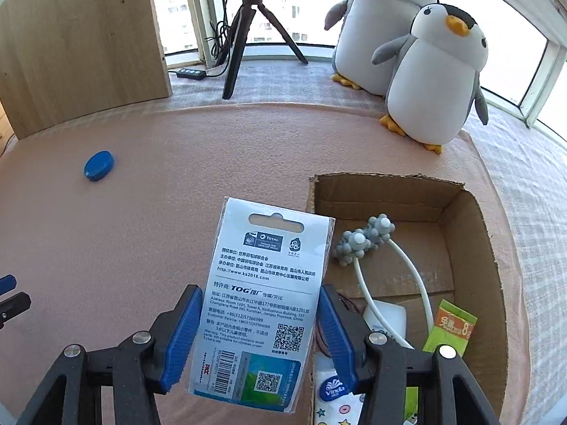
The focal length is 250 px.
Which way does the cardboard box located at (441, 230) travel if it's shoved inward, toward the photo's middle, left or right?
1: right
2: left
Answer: 2
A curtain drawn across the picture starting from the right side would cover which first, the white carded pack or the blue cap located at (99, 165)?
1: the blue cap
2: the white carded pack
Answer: 2
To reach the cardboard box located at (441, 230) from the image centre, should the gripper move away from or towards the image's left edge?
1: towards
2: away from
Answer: 2
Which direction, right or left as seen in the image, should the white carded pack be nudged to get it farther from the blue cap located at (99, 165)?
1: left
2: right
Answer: 2
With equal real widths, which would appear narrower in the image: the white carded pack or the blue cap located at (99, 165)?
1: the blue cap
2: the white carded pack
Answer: 1
